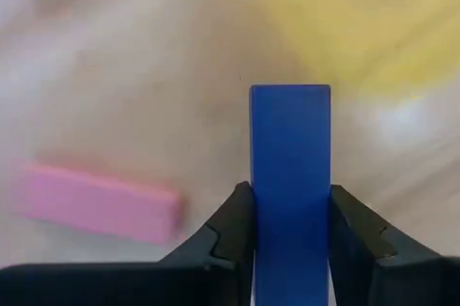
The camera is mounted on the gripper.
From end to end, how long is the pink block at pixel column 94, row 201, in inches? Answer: It comes to about 3.5in.
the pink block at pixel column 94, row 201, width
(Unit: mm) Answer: 31mm
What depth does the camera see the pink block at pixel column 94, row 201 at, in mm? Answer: 159mm or so.
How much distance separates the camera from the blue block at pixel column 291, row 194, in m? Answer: Estimated at 0.094m.
